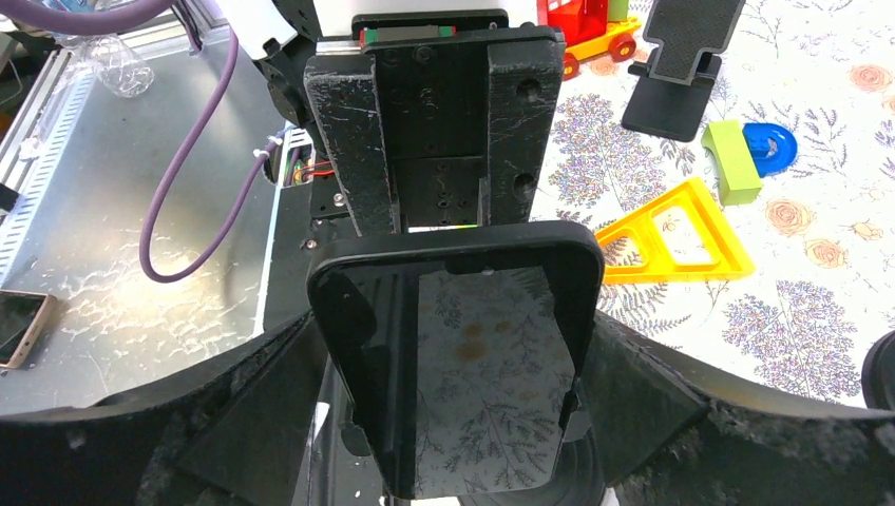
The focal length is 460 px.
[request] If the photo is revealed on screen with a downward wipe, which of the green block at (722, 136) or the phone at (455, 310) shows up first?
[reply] The green block
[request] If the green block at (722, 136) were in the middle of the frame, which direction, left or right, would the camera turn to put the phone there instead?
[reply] Left
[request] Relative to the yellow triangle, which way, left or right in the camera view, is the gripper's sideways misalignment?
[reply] Left
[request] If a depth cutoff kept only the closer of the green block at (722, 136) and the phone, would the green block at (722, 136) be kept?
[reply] No
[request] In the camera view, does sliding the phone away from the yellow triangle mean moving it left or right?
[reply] Left
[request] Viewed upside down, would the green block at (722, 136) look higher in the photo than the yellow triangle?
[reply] No
